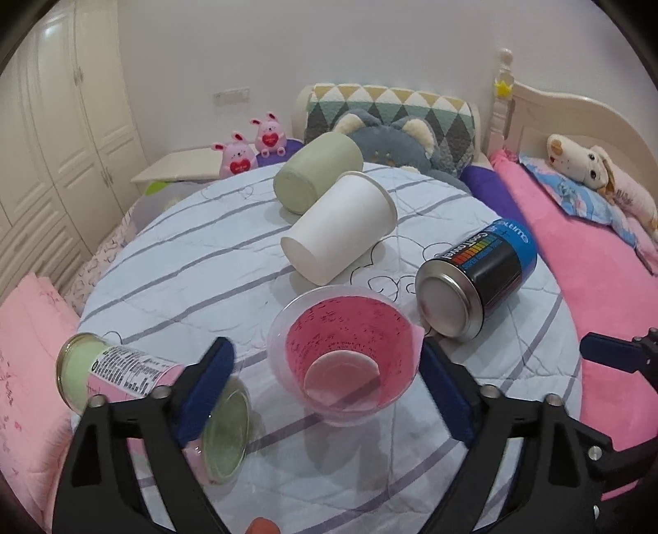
Is the 0.03 meters opening of the gripper wide enough for the white paper cup at <355, 214>?

nope

Measured from the camera's view, what's the offset of the white paper cup at <355, 214> from the pink cup at <344, 349> in left/right, up/down and forward/back? Report lengths in m.

0.011 to the right, 0.098 up, 0.032 forward

